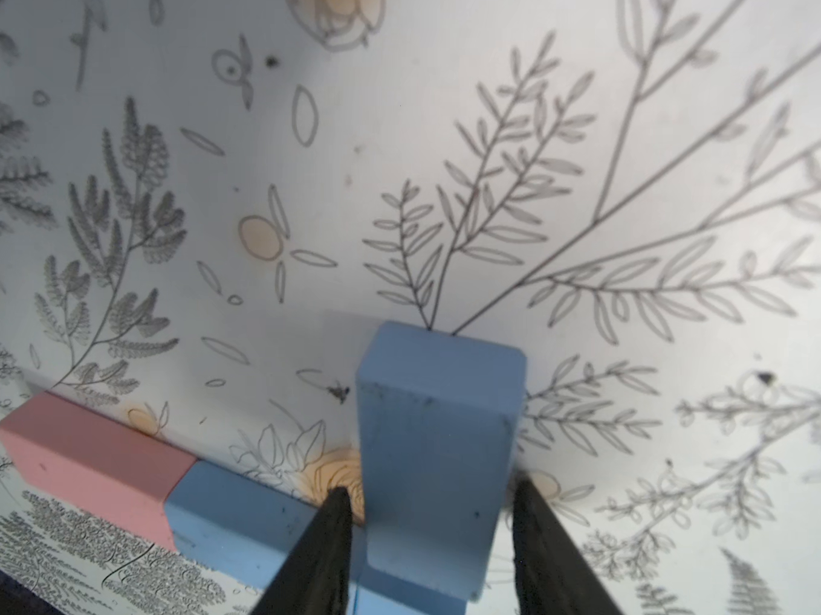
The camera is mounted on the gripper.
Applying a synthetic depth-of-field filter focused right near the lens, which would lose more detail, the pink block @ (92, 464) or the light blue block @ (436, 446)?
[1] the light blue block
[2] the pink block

2

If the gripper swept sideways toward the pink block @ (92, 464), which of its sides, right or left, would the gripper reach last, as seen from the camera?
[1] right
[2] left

2

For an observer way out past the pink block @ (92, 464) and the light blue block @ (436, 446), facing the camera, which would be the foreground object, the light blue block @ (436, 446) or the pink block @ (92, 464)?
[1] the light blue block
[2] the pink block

2

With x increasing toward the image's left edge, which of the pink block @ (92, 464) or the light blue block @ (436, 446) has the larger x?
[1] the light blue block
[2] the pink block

2

